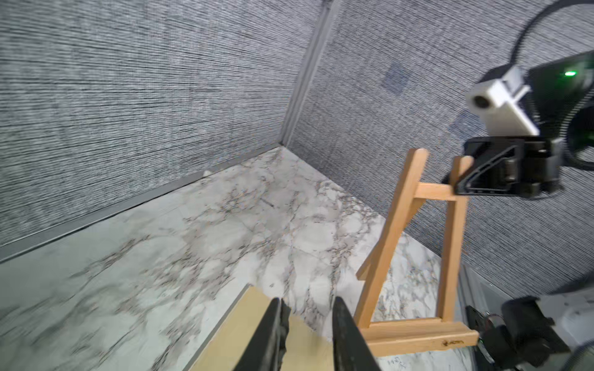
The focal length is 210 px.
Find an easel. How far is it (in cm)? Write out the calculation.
Pixel: (401, 336)
Edges: (411, 149), (416, 351)
Apparent span = sqrt((416 - 411)^2 + (351 - 149)^2) = 202 px
Actual span ≈ 22.7 cm
Distance = focal length * actual span / apparent span = 210 * 22.7 / 202 = 23.6 cm
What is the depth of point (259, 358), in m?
0.061
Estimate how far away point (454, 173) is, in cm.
25.8
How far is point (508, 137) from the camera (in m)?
0.248
